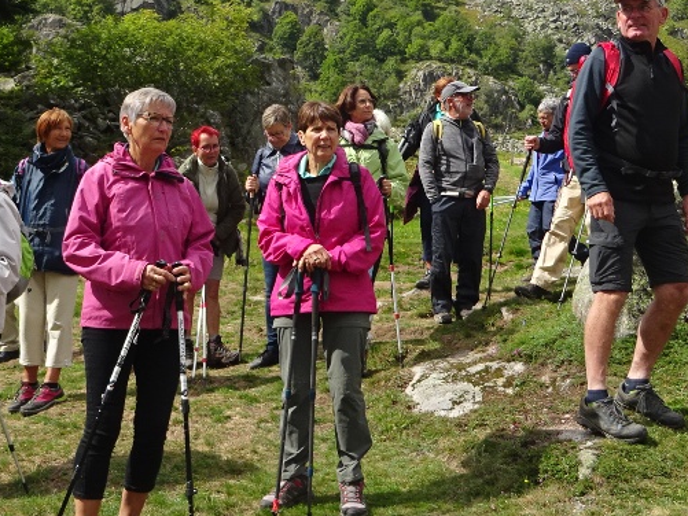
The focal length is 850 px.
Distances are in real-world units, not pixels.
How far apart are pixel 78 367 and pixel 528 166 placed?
6457mm

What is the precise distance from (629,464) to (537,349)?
6.80 ft

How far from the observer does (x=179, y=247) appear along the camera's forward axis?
4986mm

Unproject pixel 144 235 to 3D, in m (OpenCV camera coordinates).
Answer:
(-1.16, -0.13, 4.84)

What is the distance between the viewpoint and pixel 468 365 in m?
8.31

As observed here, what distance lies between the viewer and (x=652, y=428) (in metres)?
6.34

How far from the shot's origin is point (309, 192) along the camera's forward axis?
5.90 metres

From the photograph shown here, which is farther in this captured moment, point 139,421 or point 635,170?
point 635,170

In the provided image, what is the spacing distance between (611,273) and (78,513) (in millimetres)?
3791

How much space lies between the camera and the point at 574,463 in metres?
6.12

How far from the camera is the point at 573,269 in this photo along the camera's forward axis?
1031cm

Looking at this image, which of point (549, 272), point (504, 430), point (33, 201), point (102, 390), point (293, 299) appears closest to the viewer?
point (102, 390)

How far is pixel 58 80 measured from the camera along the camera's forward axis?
113ft

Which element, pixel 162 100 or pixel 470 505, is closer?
pixel 162 100

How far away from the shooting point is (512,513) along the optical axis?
575 cm

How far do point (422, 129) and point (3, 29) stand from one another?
31326 mm

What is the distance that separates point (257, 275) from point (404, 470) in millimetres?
8921

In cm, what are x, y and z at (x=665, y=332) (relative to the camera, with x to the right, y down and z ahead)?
(225, 51, 630)

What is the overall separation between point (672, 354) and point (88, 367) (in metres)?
4.86

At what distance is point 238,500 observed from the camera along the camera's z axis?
6101 millimetres

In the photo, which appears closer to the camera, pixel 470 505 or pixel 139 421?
pixel 139 421

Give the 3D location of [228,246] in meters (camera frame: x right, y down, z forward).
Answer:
(-1.31, -0.14, 9.47)

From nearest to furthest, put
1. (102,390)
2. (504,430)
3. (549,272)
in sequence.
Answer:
(102,390) < (504,430) < (549,272)
